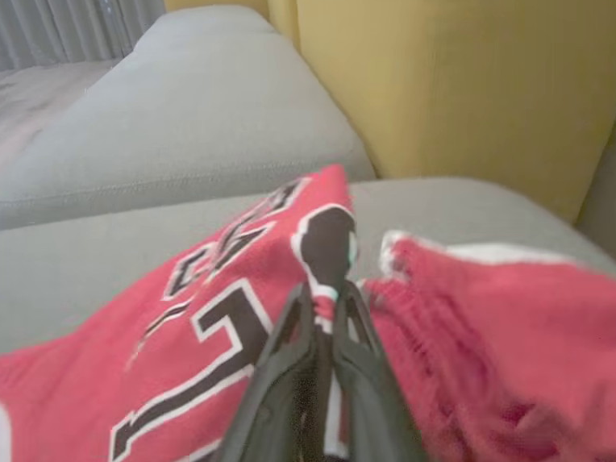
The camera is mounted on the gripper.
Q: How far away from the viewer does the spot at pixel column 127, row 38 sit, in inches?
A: Somewhere near 125.6in.
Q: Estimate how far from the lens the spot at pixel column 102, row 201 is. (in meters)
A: 0.541m from the camera.
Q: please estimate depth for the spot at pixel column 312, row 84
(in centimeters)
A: 83.3cm from the camera.
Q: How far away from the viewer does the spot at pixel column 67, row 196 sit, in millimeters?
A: That's 538mm.
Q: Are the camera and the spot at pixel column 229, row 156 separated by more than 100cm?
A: no
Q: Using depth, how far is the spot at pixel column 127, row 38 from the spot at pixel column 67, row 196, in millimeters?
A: They're about 3197mm apart.
